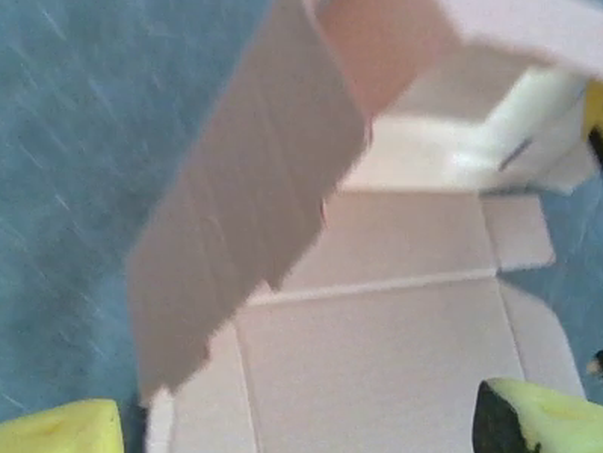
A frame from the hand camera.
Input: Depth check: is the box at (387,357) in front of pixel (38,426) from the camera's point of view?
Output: Nope.
